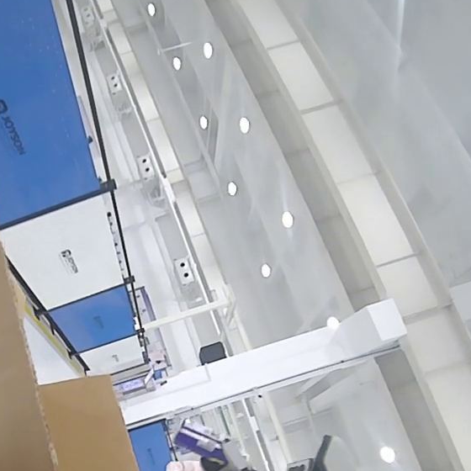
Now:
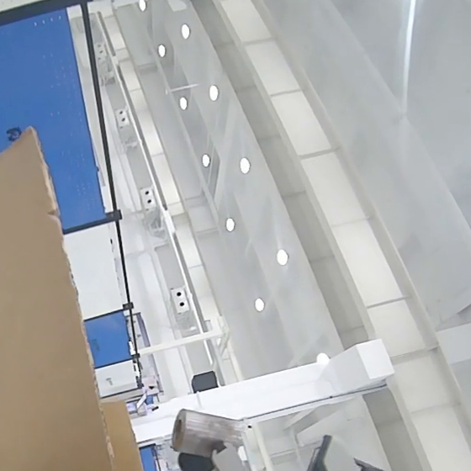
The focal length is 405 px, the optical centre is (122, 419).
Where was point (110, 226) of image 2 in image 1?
[105, 198]
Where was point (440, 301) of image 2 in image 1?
[452, 256]
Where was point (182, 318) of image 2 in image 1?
[187, 289]
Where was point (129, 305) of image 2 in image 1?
[130, 279]
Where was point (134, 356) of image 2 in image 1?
[138, 331]
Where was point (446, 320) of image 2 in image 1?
[459, 276]
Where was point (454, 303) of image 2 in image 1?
[467, 257]
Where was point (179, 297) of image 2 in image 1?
[183, 267]
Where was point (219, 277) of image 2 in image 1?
[223, 244]
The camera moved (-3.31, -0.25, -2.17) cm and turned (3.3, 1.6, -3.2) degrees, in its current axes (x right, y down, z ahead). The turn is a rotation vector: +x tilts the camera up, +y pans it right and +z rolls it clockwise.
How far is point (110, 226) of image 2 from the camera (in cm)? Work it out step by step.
Same point in image 1: (105, 198)
Lens distortion: small
With the camera's turn undone = (105, 198) rotated by (-3.3, -1.6, 3.2) degrees = (106, 226)
Disparity in x = 106 - 110 = -4 px, too small to triangulate
Depth ≈ 314.1 cm
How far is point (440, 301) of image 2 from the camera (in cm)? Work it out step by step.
Same point in image 1: (452, 256)
Lens distortion: too large to triangulate
Depth ≈ 575.3 cm
